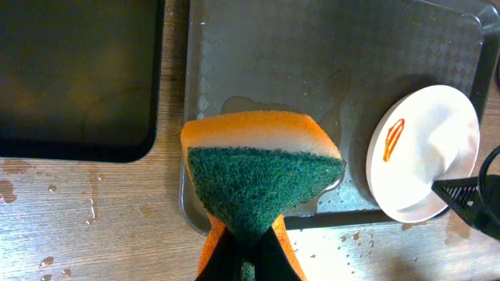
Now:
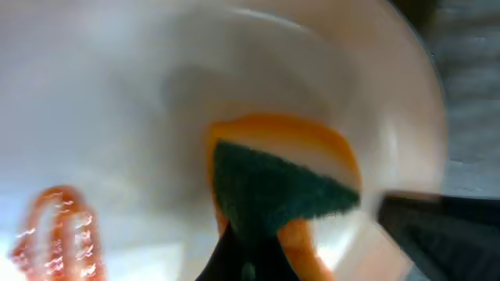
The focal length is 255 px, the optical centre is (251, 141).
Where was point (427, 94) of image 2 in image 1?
[395, 104]
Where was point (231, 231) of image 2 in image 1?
on the gripper
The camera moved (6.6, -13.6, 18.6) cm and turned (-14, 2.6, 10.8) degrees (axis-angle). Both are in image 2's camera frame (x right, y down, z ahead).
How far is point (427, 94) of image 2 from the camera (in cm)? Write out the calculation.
Same point in image 1: (395, 104)
Lens distortion: small
Corrected for the turn = (395, 104) rotated by (14, -2.6, -10.8) degrees = (375, 11)
Parallax in y = 11 − 94 = -83 px
Pixels from centre = 11 − 141 = -130 px
Depth = (focal length × move down − pixels from centre × move ahead) / parallax = (255 × (-13.6) − (-130) × 18.6) / (-83) = (-3468 − (-2418)) / (-83) = -1050 / (-83) = 12.7 cm
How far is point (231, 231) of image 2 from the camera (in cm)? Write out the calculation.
Same point in image 1: it moves with the camera, so can't triangulate
Depth by eye ≈ 8.0 cm
